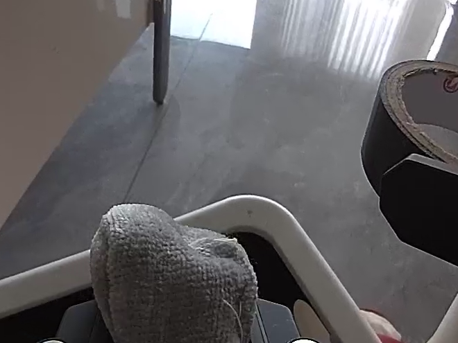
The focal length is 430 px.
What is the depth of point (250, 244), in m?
0.241
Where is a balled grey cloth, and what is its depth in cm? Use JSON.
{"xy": [173, 289], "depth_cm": 7.8}
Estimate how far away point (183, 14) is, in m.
0.967
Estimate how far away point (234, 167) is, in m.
0.641
